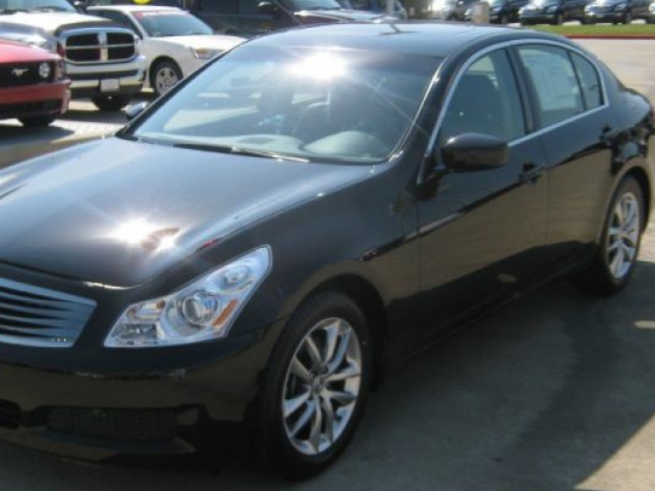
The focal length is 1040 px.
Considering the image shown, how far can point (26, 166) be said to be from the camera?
16.0 ft

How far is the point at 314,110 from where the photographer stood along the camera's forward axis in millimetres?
4949

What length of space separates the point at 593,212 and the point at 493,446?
212cm

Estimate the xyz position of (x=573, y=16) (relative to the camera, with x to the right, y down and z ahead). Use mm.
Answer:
(11528, -10761, 49817)

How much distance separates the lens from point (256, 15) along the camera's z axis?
20.6 meters

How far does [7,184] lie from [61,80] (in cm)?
847

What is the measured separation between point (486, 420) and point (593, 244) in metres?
1.86

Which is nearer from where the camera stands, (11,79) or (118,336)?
(118,336)

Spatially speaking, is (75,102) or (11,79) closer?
(11,79)

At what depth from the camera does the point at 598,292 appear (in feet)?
21.2

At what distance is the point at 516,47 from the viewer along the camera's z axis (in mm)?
5617

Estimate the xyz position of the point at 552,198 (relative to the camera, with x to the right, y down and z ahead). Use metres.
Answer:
(1.19, -0.25, 5.57)

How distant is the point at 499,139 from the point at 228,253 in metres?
1.66

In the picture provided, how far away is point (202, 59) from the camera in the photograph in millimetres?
15864

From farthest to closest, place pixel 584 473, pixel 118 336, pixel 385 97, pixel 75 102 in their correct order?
pixel 75 102
pixel 385 97
pixel 584 473
pixel 118 336

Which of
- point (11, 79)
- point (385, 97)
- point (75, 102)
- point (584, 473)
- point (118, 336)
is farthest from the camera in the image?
point (75, 102)

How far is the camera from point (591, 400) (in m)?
4.91

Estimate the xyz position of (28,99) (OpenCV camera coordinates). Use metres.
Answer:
(-3.47, -1.69, 12.09)

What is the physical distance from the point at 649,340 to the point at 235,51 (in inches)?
108

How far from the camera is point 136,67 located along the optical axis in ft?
50.1

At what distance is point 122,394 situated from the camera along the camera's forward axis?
3.49 meters

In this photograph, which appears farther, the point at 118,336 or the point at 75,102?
the point at 75,102

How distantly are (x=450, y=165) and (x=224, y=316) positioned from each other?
148 centimetres
